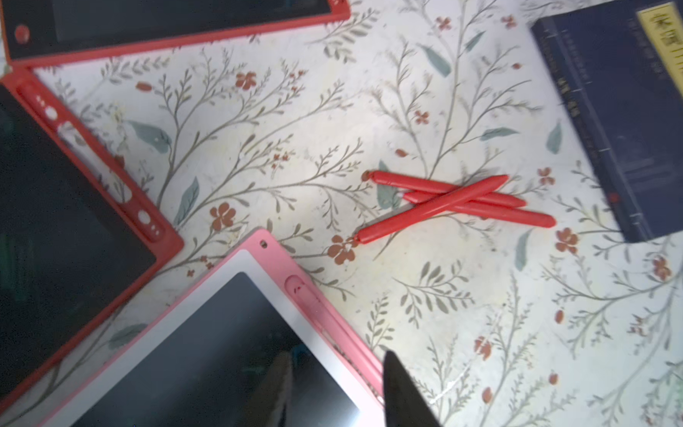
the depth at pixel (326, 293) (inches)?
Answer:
6.0
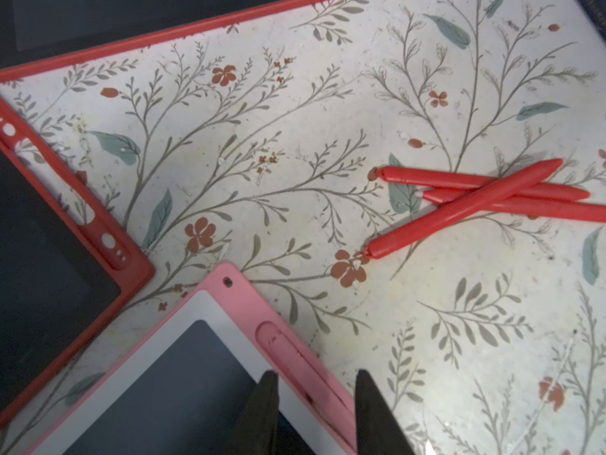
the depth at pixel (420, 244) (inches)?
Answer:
5.5
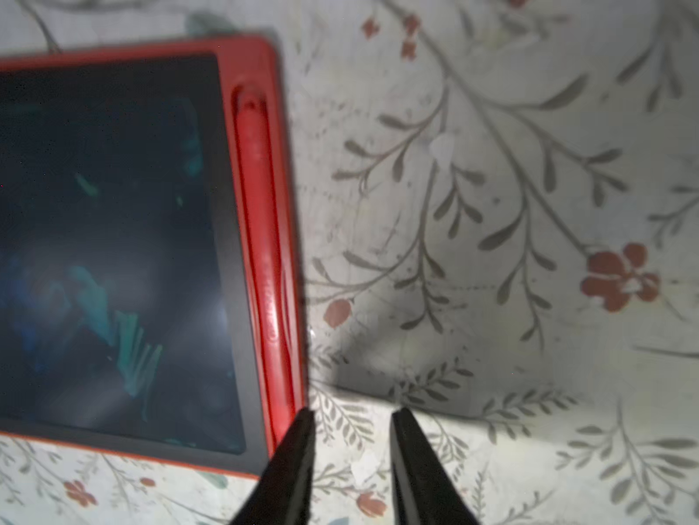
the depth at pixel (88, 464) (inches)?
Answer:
5.8
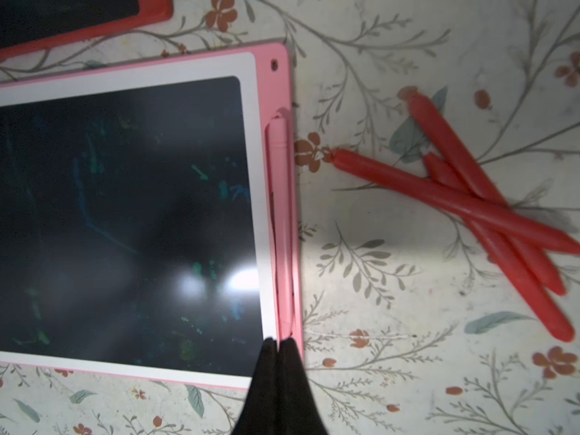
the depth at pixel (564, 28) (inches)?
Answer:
3.9
